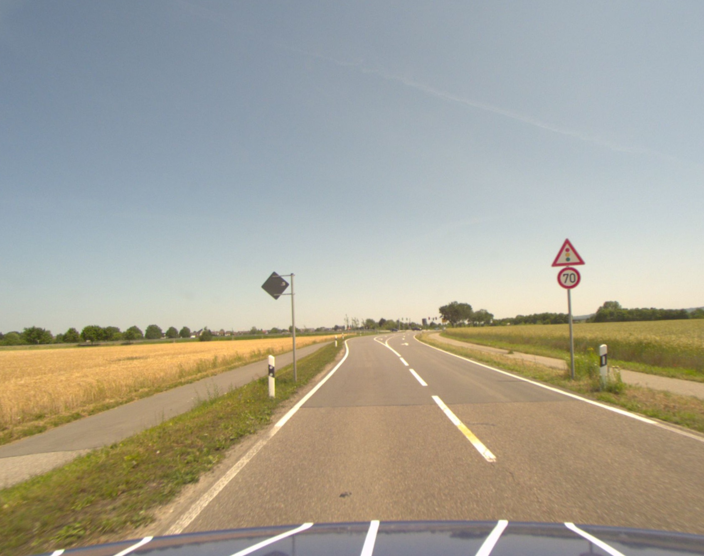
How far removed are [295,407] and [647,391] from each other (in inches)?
382

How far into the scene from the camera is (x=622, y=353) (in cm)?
1684

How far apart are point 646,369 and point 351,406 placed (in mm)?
12791

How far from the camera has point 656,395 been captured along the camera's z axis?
8.92 m

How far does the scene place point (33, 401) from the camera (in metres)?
10.9

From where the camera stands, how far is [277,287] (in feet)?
36.4

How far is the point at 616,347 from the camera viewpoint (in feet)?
56.9

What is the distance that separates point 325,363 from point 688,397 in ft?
43.0

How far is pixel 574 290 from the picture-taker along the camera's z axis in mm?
9620

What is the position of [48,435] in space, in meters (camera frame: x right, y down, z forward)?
(-7.19, 3.77, 9.02)

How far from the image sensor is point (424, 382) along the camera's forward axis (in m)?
11.0

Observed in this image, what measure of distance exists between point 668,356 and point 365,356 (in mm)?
13918

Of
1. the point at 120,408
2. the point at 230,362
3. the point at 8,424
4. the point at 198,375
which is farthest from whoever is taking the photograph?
the point at 230,362

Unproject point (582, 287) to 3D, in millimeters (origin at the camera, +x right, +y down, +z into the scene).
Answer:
(6165, 271, 9796)

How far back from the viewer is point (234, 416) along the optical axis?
7.26 m

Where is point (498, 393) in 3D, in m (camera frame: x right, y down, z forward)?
(3.63, 2.83, 8.81)

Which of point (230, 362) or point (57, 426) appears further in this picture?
point (230, 362)

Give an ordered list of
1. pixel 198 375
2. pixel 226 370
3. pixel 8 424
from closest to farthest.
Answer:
pixel 8 424 → pixel 198 375 → pixel 226 370

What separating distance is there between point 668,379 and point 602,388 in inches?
260

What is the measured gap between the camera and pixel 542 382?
10.00m

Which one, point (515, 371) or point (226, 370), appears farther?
point (226, 370)

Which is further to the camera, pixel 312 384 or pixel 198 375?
pixel 198 375

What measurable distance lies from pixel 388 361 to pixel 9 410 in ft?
44.0
